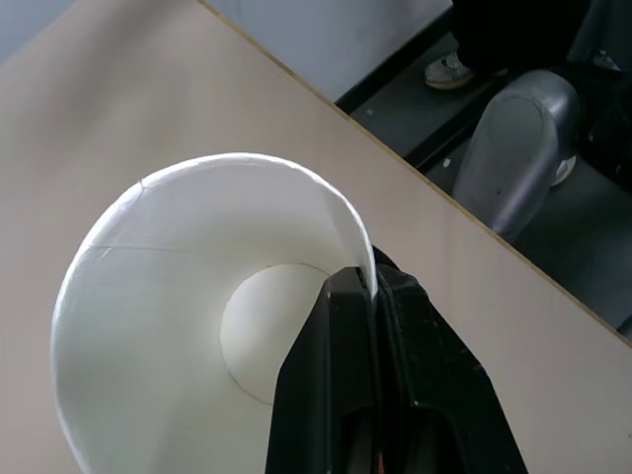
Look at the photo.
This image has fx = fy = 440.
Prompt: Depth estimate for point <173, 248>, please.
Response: 4.3 inches.

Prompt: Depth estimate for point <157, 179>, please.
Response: 3.4 inches.

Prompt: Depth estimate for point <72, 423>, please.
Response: 3.2 inches.

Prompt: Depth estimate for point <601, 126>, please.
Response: 15.3 inches.

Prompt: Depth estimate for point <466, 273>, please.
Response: 10.6 inches.

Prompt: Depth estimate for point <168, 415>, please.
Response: 3.9 inches.

